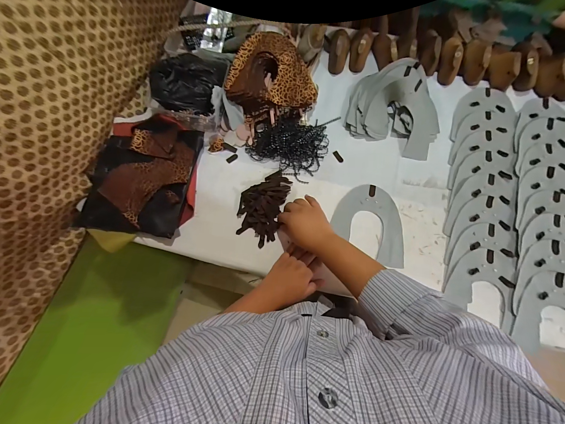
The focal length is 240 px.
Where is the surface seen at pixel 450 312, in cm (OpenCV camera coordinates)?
(18.7, 11.2, 26.9)

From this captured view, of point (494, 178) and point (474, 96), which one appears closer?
point (494, 178)

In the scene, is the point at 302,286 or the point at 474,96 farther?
the point at 474,96

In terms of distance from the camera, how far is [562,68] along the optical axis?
53.7 cm

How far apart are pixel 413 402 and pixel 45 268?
684 mm

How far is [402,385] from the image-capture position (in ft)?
0.525

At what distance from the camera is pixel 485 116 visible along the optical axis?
56.2cm

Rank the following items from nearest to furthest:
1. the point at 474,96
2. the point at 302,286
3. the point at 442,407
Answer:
the point at 442,407, the point at 302,286, the point at 474,96

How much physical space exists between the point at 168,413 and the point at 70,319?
69.1cm

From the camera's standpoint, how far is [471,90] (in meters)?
0.586

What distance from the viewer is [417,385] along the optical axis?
159mm

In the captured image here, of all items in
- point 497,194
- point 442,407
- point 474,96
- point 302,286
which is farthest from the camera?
point 474,96

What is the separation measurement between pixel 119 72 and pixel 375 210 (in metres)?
0.632

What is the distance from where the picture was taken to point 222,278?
1218mm

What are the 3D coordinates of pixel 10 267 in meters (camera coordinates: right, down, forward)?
(-0.501, 0.102, 0.444)

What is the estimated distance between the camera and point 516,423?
0.448 ft

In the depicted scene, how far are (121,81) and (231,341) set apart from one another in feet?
2.041

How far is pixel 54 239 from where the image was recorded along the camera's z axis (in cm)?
51.7

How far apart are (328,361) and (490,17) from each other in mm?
1236

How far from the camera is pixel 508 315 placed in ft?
1.418

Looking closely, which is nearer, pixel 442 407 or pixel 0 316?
pixel 442 407

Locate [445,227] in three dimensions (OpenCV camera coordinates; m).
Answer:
(0.330, 0.032, 0.489)

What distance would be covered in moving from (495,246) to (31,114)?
33.53 inches
